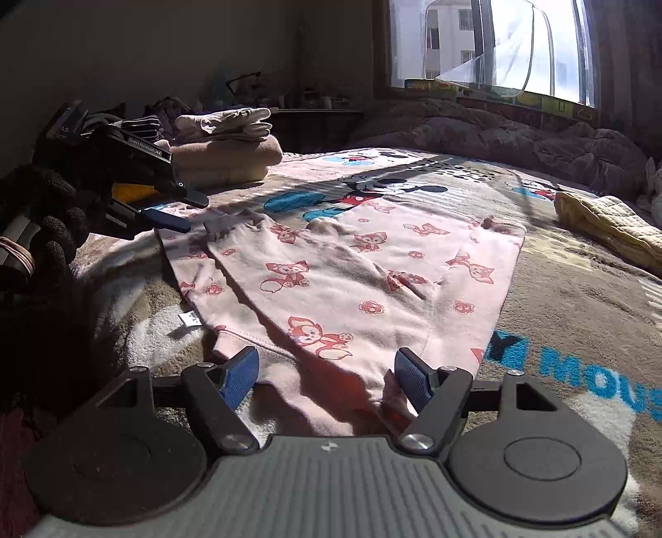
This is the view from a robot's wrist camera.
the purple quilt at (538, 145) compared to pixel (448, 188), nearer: Pixel (448, 188).
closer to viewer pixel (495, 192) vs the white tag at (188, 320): The white tag at (188, 320).
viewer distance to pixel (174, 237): 33.8 cm.
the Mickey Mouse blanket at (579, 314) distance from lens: 19.4 cm.
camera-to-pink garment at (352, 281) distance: 24.3 cm.
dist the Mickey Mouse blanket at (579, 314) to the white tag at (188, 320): 31.0 cm.
